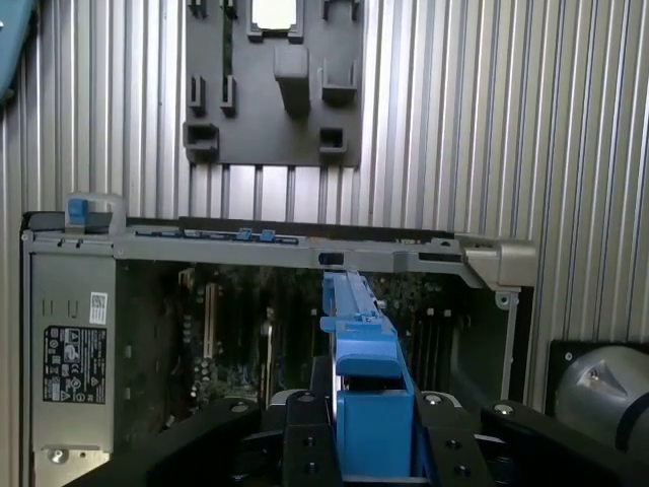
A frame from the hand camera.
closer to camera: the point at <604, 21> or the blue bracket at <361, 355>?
blue bracket at <361, 355>
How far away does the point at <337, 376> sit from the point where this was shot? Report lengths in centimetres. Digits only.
12.2
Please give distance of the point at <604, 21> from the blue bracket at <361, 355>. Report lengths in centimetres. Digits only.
59.9
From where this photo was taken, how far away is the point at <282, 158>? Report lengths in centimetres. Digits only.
48.0
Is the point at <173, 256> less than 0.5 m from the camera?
yes
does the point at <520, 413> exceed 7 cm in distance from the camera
yes
